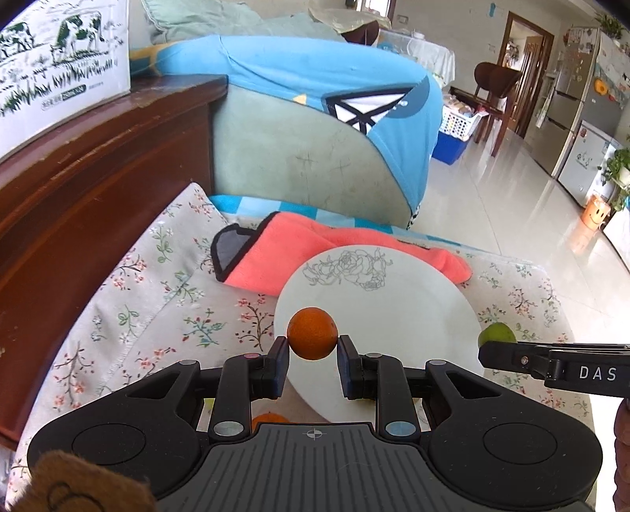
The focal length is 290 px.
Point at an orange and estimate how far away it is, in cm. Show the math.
Position in the image: (312, 333)
Endpoints: (302, 308), (321, 358)
Span in the image = sqrt((321 - 302)^2 + (358 - 308)^2) = 53 px
Real span ≈ 2.7 cm
Depth = focal length * real span / span in the image = 290 * 2.7 / 53 = 14.8 cm
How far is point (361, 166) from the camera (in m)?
0.379
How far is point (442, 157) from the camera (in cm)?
158.2
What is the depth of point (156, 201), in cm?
29.6
